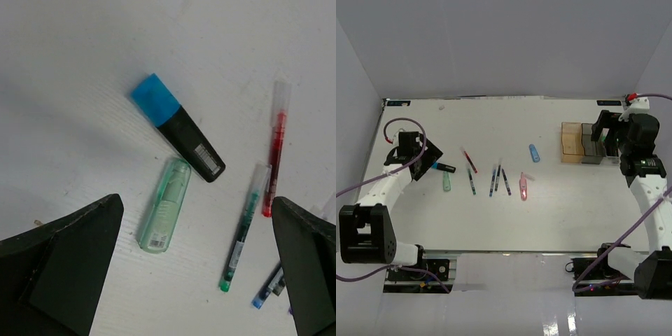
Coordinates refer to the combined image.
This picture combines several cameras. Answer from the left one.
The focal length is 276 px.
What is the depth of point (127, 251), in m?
0.24
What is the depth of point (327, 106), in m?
0.32
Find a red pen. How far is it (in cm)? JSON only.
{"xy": [277, 149], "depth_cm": 28.6}
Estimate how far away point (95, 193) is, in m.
0.22
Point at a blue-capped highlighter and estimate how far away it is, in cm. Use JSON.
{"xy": [177, 127], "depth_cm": 22.2}
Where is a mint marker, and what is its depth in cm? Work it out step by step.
Pixel: (165, 204)
Endpoints: (151, 252), (182, 159)
Span in the image = √((182 - 151)² + (252 - 159)²) = 98 px
Physical span ≈ 8.5 cm
Distance = focal length · physical span / span in the image = 276 · 8.5 / 98 = 23.9 cm
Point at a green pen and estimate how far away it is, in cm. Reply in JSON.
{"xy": [243, 237], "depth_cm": 28.9}
